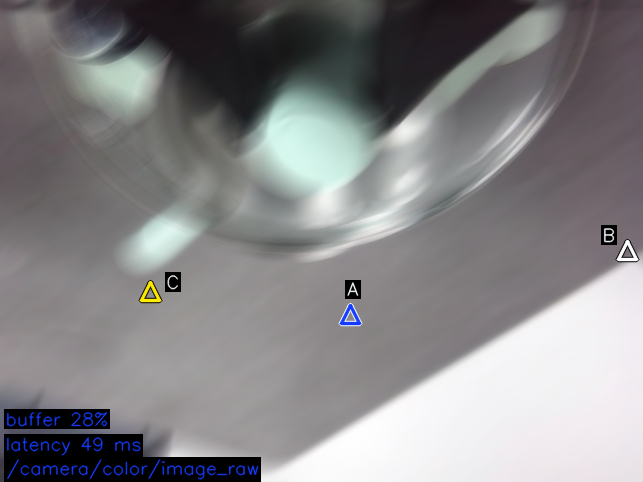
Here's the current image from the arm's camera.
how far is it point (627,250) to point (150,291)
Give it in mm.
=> 527 mm
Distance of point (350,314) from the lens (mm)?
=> 559 mm
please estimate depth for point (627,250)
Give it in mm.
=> 485 mm
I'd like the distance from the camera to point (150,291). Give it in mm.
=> 534 mm
